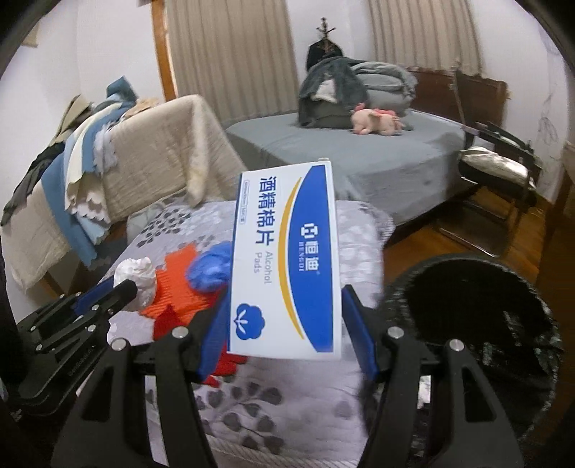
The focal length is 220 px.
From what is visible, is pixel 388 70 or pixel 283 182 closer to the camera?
pixel 283 182

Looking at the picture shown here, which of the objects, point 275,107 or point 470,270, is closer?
point 470,270

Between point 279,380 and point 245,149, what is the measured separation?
1.51 metres

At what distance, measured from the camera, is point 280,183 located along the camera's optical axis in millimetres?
117

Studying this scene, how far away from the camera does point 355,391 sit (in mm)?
182

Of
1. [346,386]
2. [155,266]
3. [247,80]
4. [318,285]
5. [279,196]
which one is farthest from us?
[247,80]

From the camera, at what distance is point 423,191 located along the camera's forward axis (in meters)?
0.90

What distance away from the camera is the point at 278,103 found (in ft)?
7.79

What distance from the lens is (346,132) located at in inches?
46.41

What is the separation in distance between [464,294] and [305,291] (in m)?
0.35

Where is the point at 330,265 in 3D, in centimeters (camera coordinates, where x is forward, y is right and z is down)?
(9.4, 1.8, 1.3)

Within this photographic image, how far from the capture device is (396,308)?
23.4cm

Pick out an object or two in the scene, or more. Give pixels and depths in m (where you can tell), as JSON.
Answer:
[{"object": "grey bed", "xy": [359, 151], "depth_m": 0.859}, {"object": "blue wad", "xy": [212, 268], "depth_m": 0.281}, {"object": "metal chair", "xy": [500, 169]}, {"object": "black bin", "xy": [474, 317]}]

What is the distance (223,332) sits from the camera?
92 millimetres

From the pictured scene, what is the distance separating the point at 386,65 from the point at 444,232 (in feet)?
3.67

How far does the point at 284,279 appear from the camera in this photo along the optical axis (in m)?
0.10

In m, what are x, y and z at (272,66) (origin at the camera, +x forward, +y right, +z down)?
(2.068, -0.193, -2.031)
